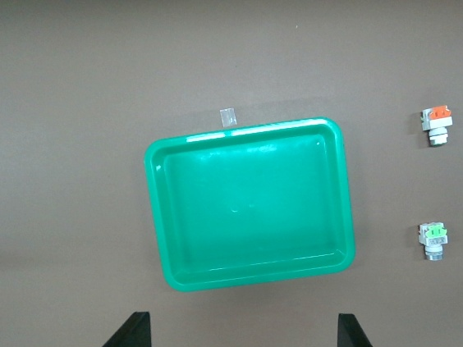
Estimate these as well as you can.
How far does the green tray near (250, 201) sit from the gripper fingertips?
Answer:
40.6 centimeters
